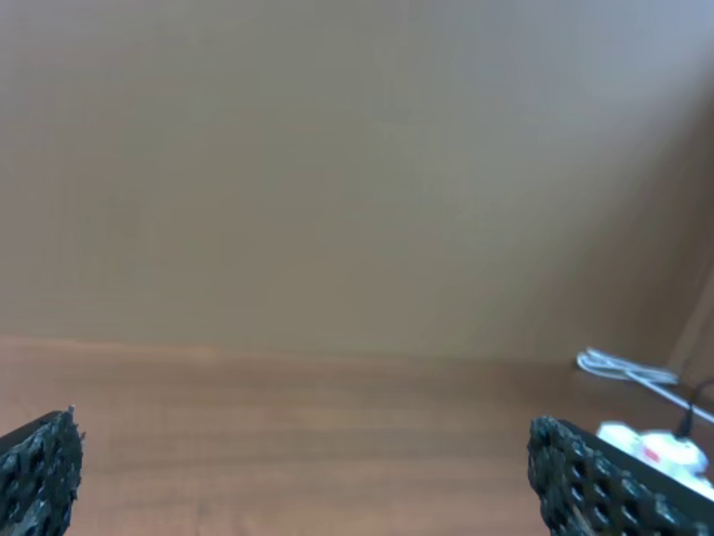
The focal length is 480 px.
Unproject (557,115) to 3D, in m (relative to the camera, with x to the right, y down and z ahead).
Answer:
(0.290, -0.223, 0.729)

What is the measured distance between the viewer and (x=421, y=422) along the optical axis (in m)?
0.611

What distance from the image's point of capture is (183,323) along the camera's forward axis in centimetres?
63.2

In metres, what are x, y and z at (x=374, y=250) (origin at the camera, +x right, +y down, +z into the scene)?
(0.023, -0.025, 0.698)

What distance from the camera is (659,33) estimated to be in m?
0.741

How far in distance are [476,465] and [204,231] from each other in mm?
425

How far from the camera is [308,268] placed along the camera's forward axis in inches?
26.43

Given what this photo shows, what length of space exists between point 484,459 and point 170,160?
50.7cm

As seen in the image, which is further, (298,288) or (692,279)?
(692,279)

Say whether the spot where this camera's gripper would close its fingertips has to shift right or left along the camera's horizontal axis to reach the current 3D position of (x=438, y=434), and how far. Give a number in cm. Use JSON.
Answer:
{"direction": "right", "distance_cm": 10.6}

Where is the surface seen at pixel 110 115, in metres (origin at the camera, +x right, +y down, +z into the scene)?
(-0.276, -0.171, 0.516)

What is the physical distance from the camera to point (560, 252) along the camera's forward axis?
0.825 m

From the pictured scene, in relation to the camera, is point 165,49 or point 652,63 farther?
point 652,63

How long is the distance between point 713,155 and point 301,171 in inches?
28.57

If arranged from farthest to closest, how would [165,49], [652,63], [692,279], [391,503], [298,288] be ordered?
[692,279], [652,63], [298,288], [165,49], [391,503]

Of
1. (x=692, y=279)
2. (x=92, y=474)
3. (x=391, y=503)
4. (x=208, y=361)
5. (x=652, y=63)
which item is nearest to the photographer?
(x=92, y=474)

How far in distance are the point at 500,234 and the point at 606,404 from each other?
326mm

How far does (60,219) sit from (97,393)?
0.207m

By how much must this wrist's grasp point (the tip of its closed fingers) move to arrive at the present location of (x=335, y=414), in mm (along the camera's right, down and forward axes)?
(-18, 141, 480)

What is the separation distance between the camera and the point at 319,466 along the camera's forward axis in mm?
480

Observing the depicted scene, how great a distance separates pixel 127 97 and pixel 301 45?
0.687 ft

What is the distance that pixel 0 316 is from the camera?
21.41 inches

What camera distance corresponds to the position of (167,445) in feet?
1.475

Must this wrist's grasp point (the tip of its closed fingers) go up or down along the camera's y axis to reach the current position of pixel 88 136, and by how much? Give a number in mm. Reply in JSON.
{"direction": "up", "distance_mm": 182}

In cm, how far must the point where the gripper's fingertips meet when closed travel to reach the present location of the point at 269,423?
46.1

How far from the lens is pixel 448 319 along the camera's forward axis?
2.596 ft

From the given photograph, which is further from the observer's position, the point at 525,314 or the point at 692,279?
the point at 692,279
